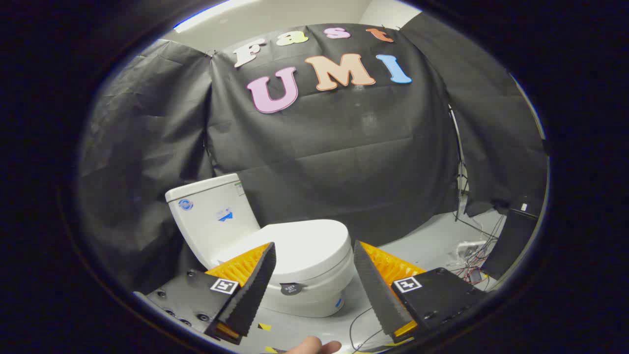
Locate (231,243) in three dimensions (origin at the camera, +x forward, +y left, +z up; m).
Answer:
(0.504, 0.327, -0.257)

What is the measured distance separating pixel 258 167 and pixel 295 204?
0.990 feet

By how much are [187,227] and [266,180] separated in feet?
1.676

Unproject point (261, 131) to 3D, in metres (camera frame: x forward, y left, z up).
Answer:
(0.779, 0.301, 0.320)

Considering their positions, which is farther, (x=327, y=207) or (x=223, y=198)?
(x=327, y=207)

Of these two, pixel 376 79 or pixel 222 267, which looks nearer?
pixel 222 267

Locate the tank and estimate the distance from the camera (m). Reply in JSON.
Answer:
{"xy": [212, 219], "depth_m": 0.474}

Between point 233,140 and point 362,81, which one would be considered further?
point 233,140

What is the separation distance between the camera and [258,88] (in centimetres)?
72.6

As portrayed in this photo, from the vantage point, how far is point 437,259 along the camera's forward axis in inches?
21.40

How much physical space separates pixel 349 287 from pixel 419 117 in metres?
1.053

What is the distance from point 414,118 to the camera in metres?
0.698

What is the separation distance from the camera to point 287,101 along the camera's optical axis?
729mm

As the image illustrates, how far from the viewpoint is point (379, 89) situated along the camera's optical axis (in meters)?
0.686

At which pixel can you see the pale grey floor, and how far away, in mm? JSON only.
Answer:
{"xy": [422, 251], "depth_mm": 650}

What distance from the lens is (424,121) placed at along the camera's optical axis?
0.697 meters

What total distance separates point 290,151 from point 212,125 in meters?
0.560

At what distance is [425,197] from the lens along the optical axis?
2.588ft

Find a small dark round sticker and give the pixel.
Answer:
(291, 288)

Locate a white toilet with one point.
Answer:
(306, 247)

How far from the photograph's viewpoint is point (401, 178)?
30.15 inches
